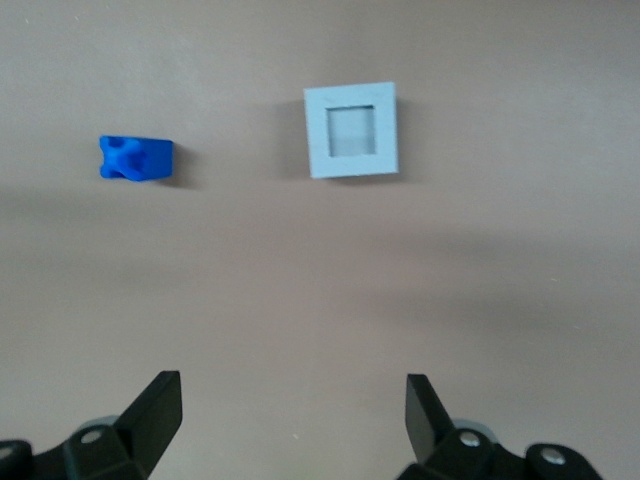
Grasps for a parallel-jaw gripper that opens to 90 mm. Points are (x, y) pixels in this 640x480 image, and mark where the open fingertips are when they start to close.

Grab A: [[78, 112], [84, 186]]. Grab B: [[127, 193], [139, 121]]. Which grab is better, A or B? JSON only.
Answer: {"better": "B", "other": "misses"}

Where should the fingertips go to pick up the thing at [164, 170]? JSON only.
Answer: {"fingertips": [[114, 189], [149, 130]]}

